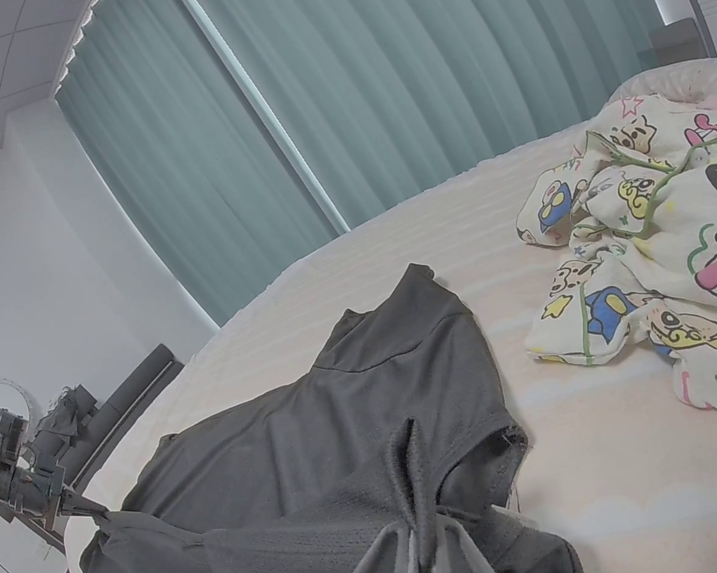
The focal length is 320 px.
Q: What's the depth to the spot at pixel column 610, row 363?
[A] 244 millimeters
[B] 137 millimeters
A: B
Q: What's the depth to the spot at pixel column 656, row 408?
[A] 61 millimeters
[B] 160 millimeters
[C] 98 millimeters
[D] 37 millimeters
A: C
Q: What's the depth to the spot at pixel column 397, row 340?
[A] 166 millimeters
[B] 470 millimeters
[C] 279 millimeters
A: C
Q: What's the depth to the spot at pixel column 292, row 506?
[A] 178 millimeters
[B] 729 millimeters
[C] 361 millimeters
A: A
